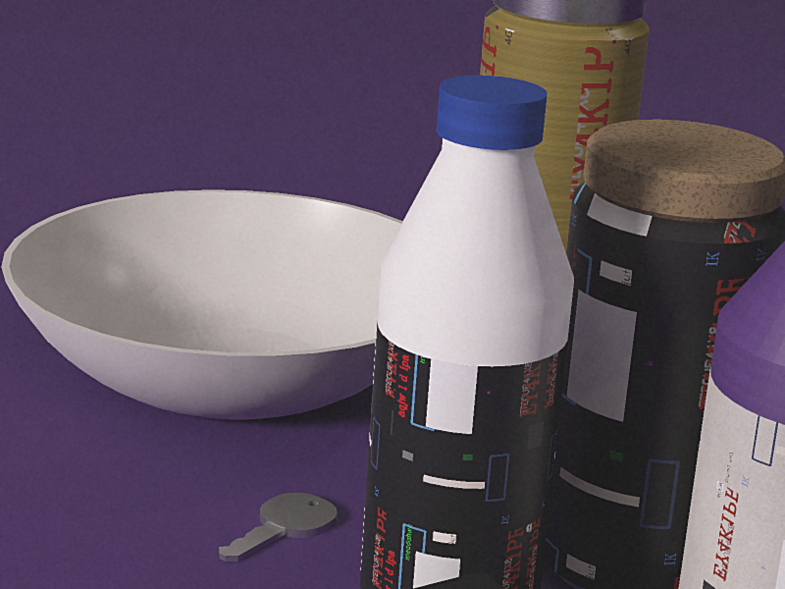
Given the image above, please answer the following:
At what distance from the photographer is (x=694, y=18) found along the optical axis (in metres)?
1.443

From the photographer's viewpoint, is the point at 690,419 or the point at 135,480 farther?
the point at 135,480

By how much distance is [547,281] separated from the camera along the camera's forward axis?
1.581 feet

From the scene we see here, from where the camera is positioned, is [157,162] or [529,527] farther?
[157,162]

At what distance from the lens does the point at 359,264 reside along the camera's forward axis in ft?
2.518

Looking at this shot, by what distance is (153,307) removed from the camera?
0.756 m

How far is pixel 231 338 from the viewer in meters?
0.746

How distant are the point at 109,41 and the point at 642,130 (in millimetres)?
752

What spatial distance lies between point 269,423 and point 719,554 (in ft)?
0.760

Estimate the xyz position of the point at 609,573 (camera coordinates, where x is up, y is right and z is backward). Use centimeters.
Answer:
(-9.0, 7.0, -56.0)

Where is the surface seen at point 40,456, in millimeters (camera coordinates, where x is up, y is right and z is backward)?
(-60, -131, -641)

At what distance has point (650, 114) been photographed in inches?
45.22

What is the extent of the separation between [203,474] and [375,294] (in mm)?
149

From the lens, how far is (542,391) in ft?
1.617

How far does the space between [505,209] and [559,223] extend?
0.316 metres

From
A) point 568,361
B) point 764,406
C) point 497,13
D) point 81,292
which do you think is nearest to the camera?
point 764,406

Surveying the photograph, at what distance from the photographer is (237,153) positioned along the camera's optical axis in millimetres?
1008
